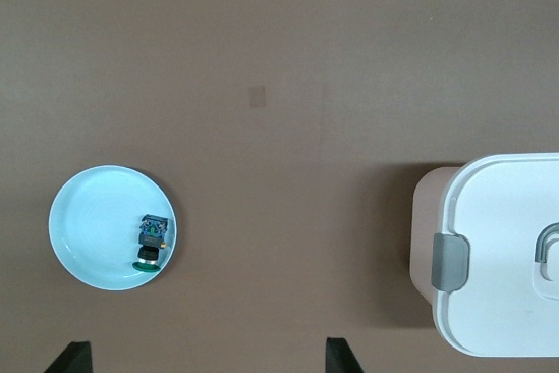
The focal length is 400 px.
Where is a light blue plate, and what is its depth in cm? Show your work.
Position in the image: (98, 210)
Edge pixels: (69, 271), (155, 184)
Apparent span = sqrt((155 - 69)^2 + (271 - 184)^2) = 122 px
Actual span ≈ 18.2 cm
Distance from the camera = focal length * actual span / apparent span = 400 * 18.2 / 122 = 59.7 cm
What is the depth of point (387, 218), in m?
0.59
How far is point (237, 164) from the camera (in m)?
0.57
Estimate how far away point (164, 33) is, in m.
0.55
